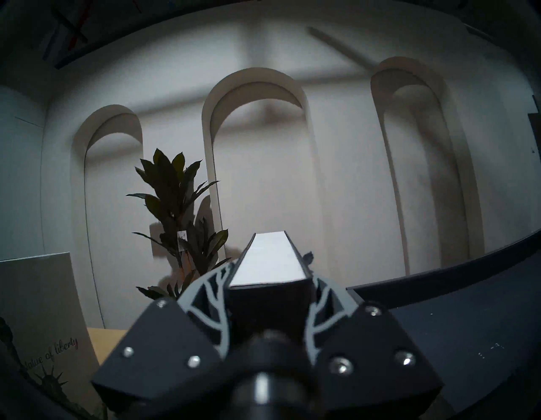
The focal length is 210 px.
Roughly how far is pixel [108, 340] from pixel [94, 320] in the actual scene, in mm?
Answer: Straight line: 1665 millimeters.
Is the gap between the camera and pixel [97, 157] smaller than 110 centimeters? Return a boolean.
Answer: False
